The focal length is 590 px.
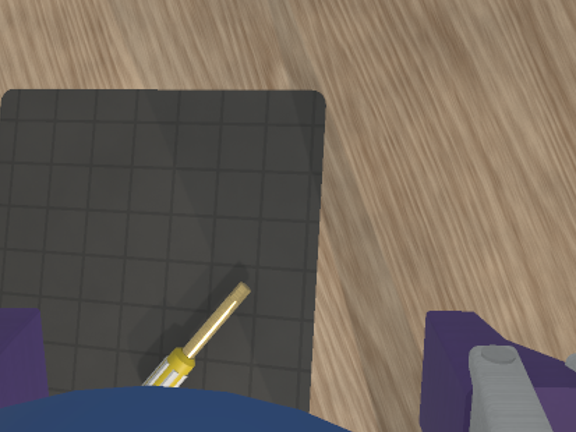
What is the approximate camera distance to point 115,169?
1.270ft

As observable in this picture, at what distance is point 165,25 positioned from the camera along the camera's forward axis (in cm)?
38.5

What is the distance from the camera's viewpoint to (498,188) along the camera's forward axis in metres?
0.34

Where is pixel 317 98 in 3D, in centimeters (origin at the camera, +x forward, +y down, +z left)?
(36.1, -7.3, -1.8)

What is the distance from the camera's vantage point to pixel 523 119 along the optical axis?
1.104 feet

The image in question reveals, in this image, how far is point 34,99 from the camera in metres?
0.40

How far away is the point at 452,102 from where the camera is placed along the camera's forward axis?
0.34 metres

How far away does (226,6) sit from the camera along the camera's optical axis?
376 mm

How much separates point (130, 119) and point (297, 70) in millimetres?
116

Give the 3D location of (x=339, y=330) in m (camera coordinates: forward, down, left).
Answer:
(0.353, 0.069, -0.031)

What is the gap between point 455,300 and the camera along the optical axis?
1.115ft
